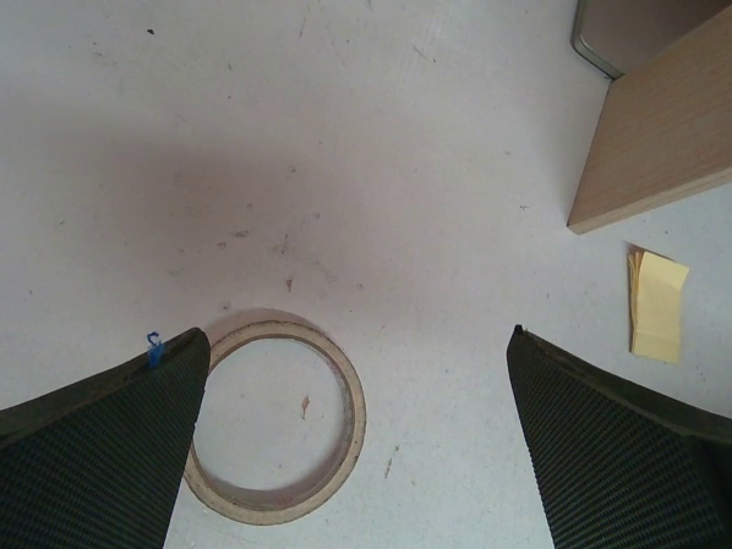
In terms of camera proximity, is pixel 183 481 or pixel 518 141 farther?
pixel 518 141

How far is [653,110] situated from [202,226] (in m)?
0.297

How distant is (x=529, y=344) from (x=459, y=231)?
174 mm

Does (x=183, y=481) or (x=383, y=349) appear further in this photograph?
(x=383, y=349)

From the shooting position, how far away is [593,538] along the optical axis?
0.096m

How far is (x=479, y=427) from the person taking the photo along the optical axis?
277 millimetres

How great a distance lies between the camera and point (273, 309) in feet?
0.797

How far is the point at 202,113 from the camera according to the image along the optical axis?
0.818ft

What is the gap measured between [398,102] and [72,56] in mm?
177

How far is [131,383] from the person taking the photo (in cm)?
9.9

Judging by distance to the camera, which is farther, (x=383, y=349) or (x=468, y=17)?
(x=468, y=17)

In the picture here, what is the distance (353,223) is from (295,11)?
0.435 feet

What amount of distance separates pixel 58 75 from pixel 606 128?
0.352 meters

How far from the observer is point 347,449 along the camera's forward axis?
0.238 meters

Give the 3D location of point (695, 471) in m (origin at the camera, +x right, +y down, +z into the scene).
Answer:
(0.047, 0.028, 0.067)

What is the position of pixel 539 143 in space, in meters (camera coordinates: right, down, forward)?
(0.124, -0.094, 0.345)

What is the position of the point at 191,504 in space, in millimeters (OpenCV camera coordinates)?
(-77, 102, 209)

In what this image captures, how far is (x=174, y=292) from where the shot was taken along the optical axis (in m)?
0.225

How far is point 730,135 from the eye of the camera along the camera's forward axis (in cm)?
25.4

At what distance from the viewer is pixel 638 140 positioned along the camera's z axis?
0.319 meters

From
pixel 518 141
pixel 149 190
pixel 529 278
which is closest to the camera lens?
pixel 149 190

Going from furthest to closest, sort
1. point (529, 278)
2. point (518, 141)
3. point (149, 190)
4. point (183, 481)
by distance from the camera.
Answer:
point (518, 141), point (529, 278), point (149, 190), point (183, 481)

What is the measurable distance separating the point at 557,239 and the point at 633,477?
0.272 m
